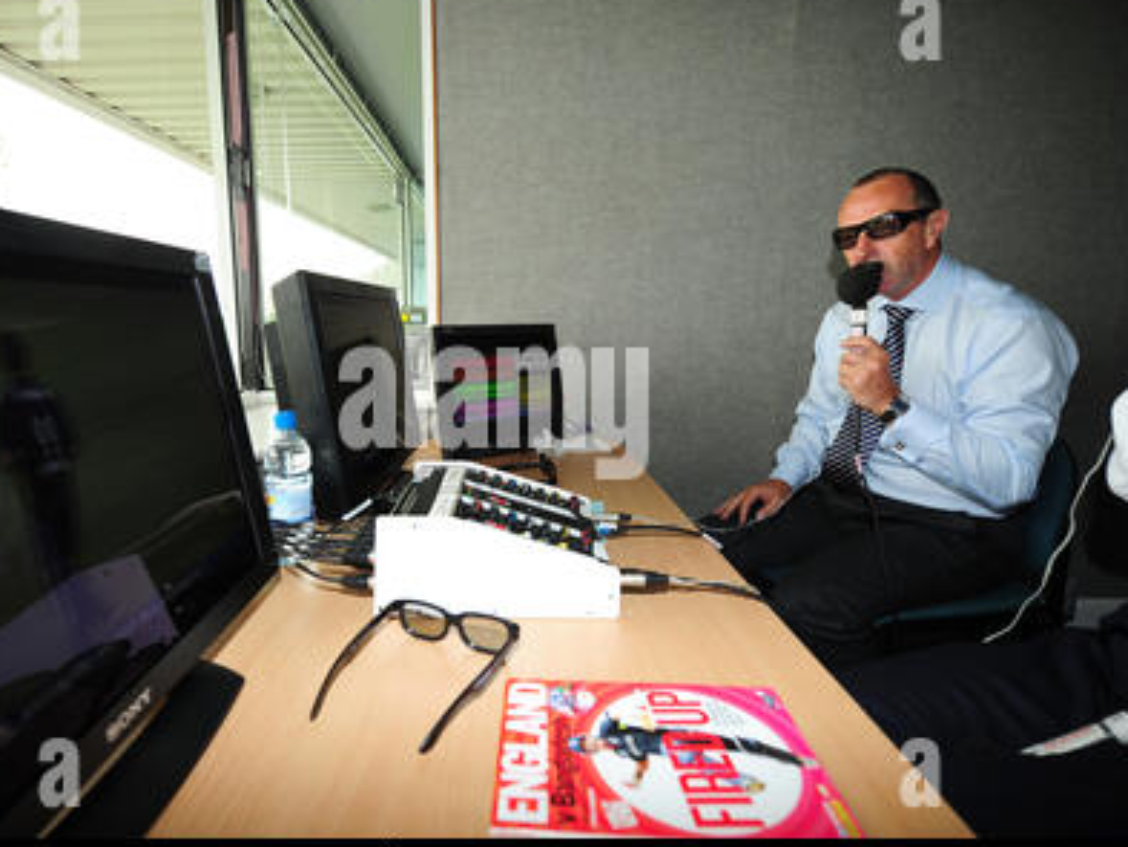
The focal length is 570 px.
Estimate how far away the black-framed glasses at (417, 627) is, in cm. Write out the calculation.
Opposite edges: (308, 718), (519, 627)
Physical span ≈ 28.4 cm
Span in pixels = √((519 − 308)² + (718 − 627)²) = 230 px
Distance = focal length × physical span ÷ span in pixels = 570 × 28.4 ÷ 230 = 70.4 cm
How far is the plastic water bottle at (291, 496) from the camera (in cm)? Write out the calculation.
Opposite edges: (284, 409), (292, 562)
Physical span ≈ 28.6 cm
Span in pixels = √((292 − 284)² + (562 − 409)²) = 153 px
Distance = focal length × physical span ÷ span in pixels = 570 × 28.6 ÷ 153 = 106.5 cm
